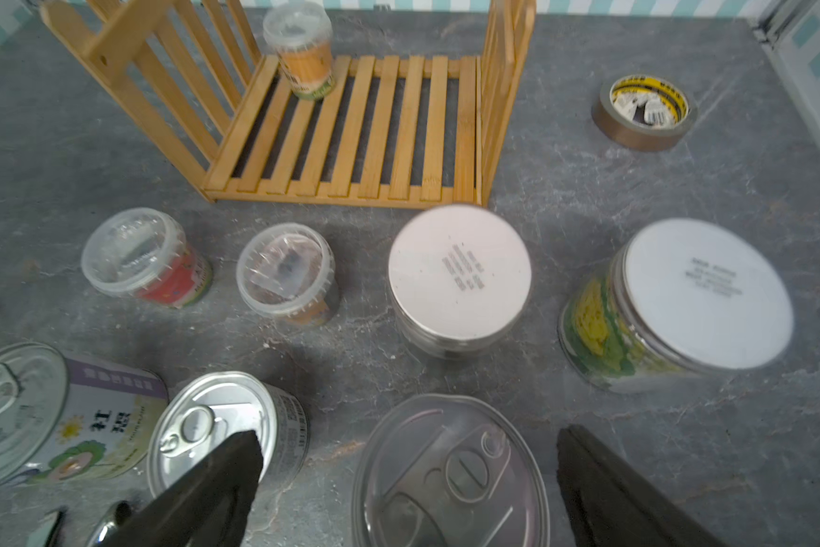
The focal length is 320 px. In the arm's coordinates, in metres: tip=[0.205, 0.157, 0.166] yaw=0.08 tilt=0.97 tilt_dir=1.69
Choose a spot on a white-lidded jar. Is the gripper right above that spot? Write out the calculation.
White-lidded jar: pixel (459, 260)
Going straight down, the gripper lands at: (414, 457)
Gap right in the image: about 0.027 m
Gap up in the image: about 0.097 m
Image right, in the arm's axes = (cos(yaw), sin(yaw)) = (cos(0.08), sin(0.08)) = (0.997, 0.080)
Image up, in the arm's axes = (-sin(yaw), cos(yaw)) = (-0.080, 0.997)
Move = gap right * image right + gap up * image up = 0.027 * (0.997, 0.080) + 0.097 * (-0.080, 0.997) = (0.019, 0.099) m
Goal = tip + move = (0.205, 0.157) + (0.019, 0.099) = (0.224, 0.256) m
Distance to move = sqrt(0.019^2 + 0.099^2) = 0.101 m
Lined up (within 0.02 m)? 0.101 >= 0.02, so no
